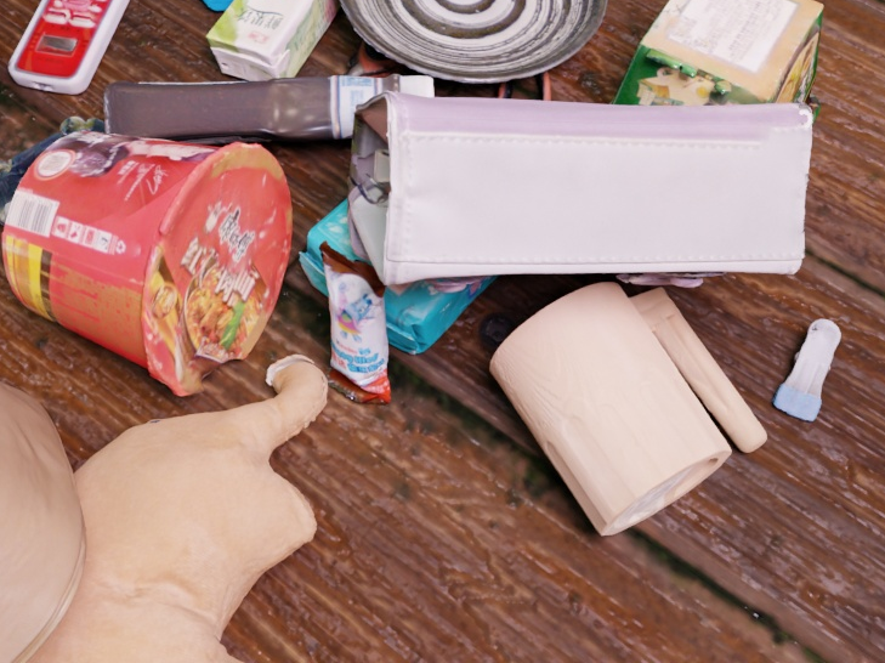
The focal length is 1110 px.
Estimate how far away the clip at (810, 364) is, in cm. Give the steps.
Edge pixels: (836, 324), (790, 416)
True size ≈ 5.7 cm
Size in the image = √((836 - 790)² + (416 - 324)²) = 103 px
Depth = focal length · true size / size in the image = 1110 · 5.7 / 103 = 61.4 cm
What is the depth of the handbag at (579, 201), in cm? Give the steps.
Edge pixels: (351, 189), (805, 201)
True size ≈ 22.5 cm
Size in the image = √((805 - 351)² + (201 - 189)²) = 454 px
Depth = focal length · true size / size in the image = 1110 · 22.5 / 454 = 55.0 cm
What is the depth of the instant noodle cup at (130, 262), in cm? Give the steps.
Edge pixels: (2, 255), (290, 255)
True size ≈ 15.9 cm
Size in the image = 290 - 2 = 288 px
Depth = focal length · true size / size in the image = 1110 · 15.9 / 288 = 61.3 cm
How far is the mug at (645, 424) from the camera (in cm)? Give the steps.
Edge pixels: (558, 298), (689, 492)
True size ≈ 12.3 cm
Size in the image = √((689 - 558)² + (492 - 298)²) = 234 px
Depth = focal length · true size / size in the image = 1110 · 12.3 / 234 = 58.3 cm
